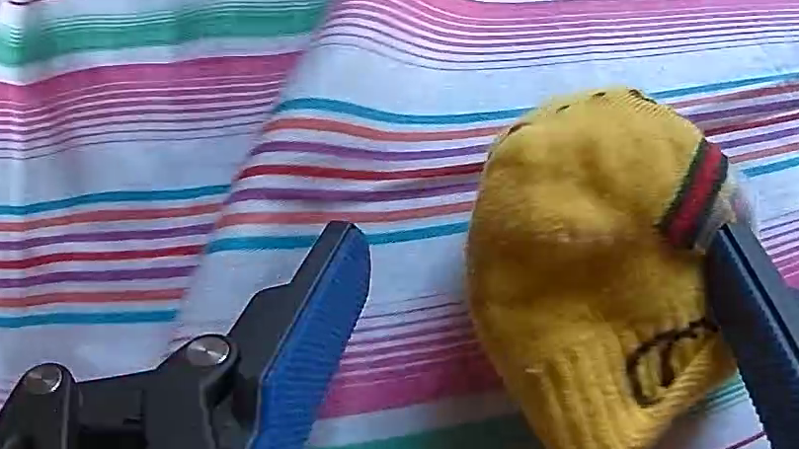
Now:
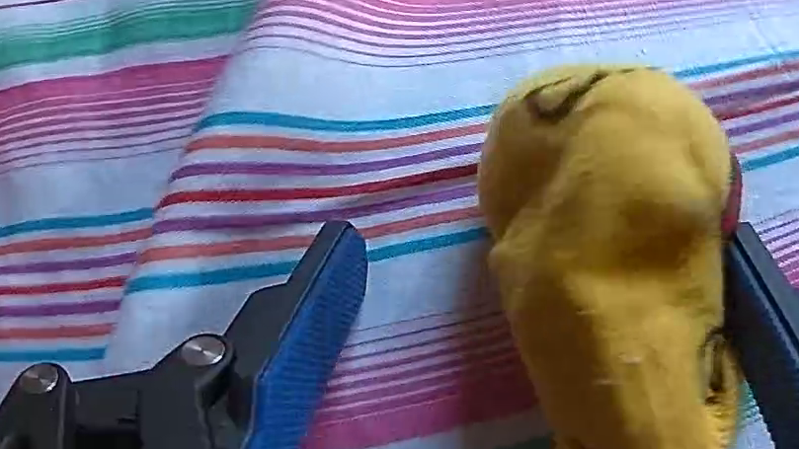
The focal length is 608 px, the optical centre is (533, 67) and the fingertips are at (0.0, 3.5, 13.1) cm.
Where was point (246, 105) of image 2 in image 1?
[320, 93]
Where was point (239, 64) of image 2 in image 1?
[311, 59]
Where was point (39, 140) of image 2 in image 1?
[107, 120]
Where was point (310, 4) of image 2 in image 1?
[376, 9]
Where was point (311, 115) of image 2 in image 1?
[376, 107]
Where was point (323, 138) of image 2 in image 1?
[384, 128]
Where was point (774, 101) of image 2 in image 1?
[778, 116]
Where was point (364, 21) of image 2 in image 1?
[423, 28]
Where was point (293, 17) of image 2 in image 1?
[362, 19]
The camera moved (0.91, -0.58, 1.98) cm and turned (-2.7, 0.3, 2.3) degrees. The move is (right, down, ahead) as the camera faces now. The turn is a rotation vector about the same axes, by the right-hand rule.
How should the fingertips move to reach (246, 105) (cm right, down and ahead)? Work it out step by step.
In image 1: (320, 93)
Lens distortion: too large to triangulate
Depth ~ 11.4 cm
Right of the camera ~ -5.9 cm
Down from the camera ~ 0.8 cm
From the fingertips = (right, down, depth) - fingertips = (-5.9, 0.8, 11.4) - (0.0, 3.5, 13.1) = (-5.9, -2.7, -1.7) cm
Between the fingers? no
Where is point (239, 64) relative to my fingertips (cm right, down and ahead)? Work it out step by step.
In image 1: (311, 59)
Lens distortion: too large to triangulate
Depth ~ 11.7 cm
Right of the camera ~ -6.2 cm
Down from the camera ~ -0.1 cm
From the fingertips = (right, down, depth) - fingertips = (-6.2, -0.1, 11.7) - (0.0, 3.5, 13.1) = (-6.2, -3.6, -1.4) cm
Between the fingers? no
